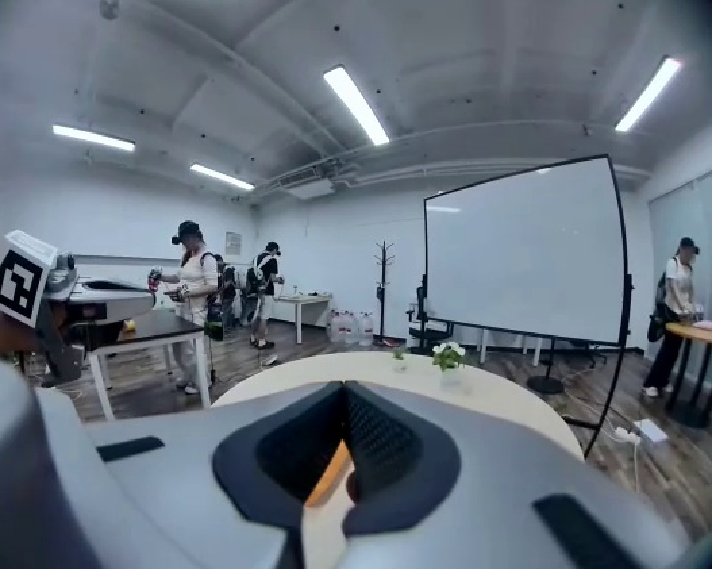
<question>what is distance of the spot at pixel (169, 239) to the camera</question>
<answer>Somewhere near 320.9cm.</answer>
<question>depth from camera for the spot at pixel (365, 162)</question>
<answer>It's about 347.2cm away.</answer>
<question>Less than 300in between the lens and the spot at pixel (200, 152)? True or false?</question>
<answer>True</answer>
